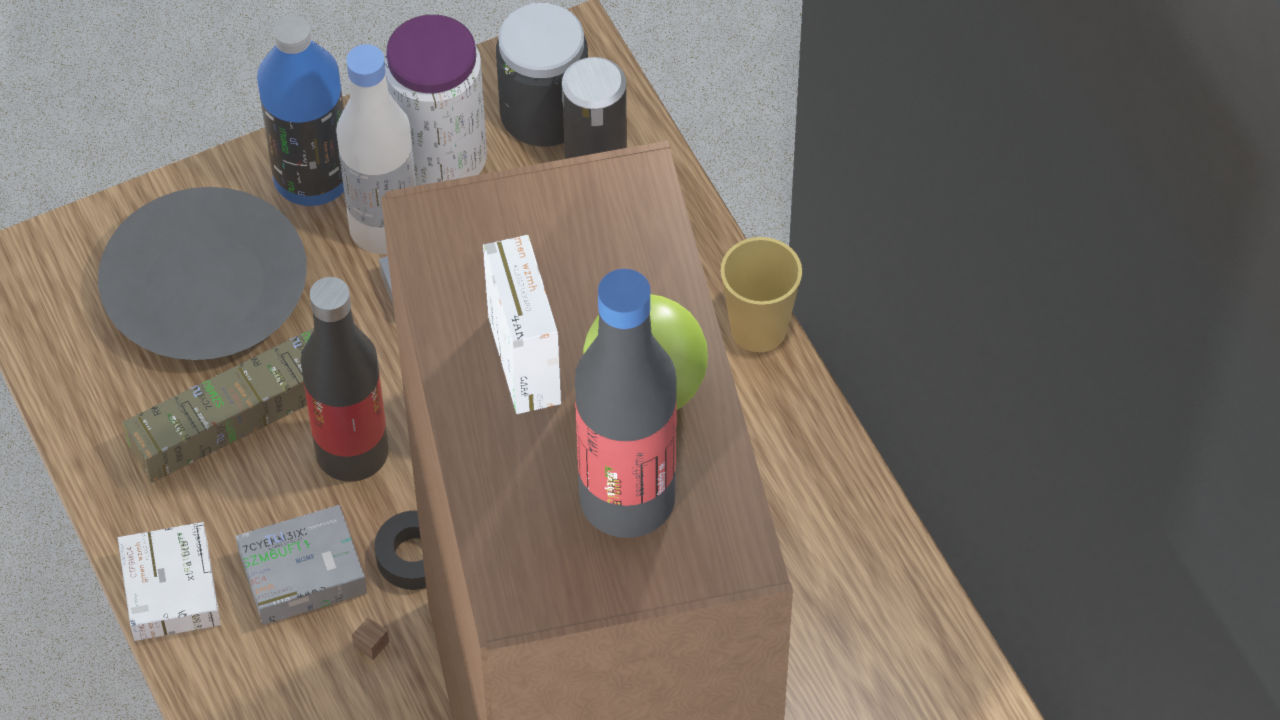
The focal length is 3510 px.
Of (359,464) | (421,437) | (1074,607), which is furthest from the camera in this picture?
(1074,607)

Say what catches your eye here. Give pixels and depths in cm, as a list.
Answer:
- jar [536, 70]: 293.1 cm
- bottle [626, 414]: 205.1 cm

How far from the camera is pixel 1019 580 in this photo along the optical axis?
3357mm

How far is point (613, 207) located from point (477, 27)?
1.713 meters

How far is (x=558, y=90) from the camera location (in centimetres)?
295.4

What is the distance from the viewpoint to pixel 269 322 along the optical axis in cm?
290.8

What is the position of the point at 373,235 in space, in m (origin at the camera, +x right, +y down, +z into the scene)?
(-0.223, -0.104, 2.942)

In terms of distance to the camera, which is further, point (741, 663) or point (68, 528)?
point (68, 528)

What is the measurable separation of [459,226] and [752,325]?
0.610 metres

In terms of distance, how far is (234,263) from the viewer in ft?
9.696

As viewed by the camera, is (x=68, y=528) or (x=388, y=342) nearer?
(x=388, y=342)

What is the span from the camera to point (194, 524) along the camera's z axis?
2.794m

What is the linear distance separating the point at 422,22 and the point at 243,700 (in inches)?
22.98

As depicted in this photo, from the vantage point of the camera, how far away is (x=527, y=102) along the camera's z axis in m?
2.967

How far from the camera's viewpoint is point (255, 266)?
2954 millimetres

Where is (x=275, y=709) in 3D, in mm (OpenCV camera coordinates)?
(-284, 272, 2734)

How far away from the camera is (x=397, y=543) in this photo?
280.7 cm

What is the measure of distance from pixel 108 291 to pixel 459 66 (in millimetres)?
350
